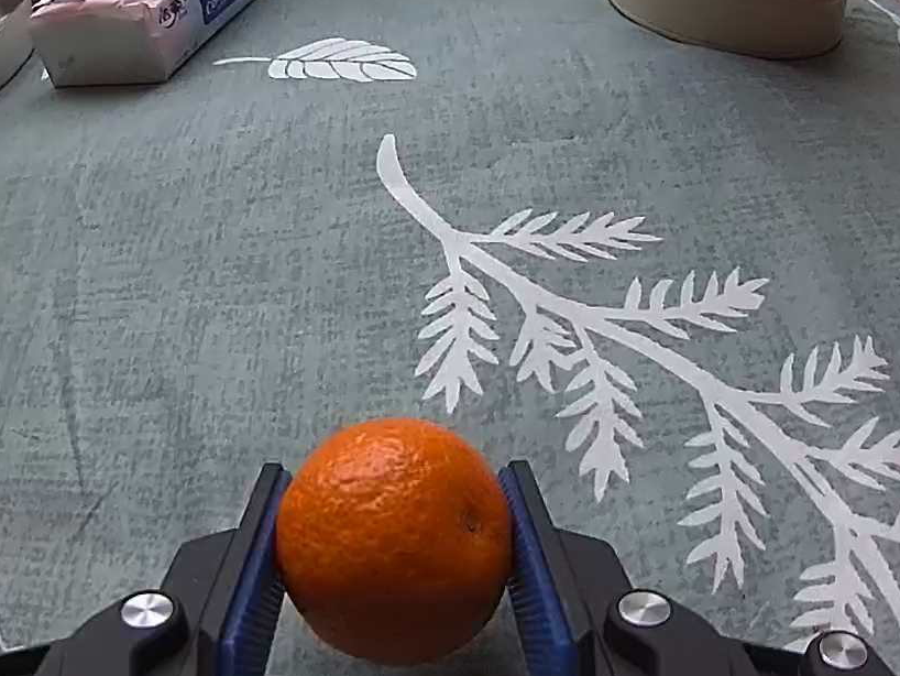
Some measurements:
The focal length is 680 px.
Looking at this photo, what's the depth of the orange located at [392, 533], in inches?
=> 3.6 in
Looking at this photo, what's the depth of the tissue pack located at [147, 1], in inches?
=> 11.4 in
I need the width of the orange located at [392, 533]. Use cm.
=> 3.6 cm
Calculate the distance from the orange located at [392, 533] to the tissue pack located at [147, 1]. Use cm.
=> 29.4 cm
